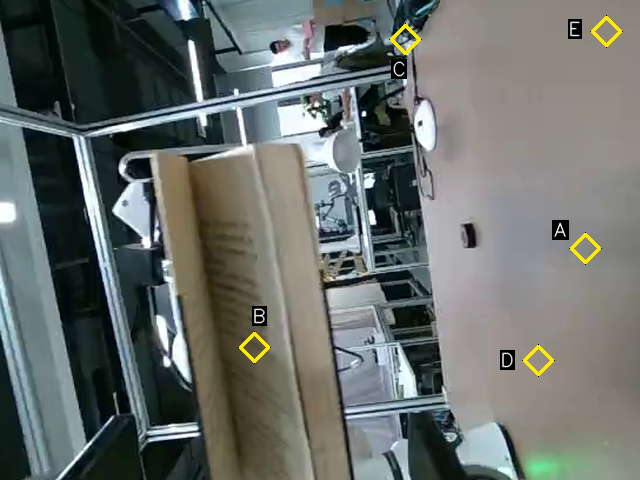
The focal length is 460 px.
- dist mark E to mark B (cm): 50
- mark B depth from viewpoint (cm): 18
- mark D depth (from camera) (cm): 76
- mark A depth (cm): 57
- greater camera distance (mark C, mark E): mark C
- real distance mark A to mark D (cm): 27
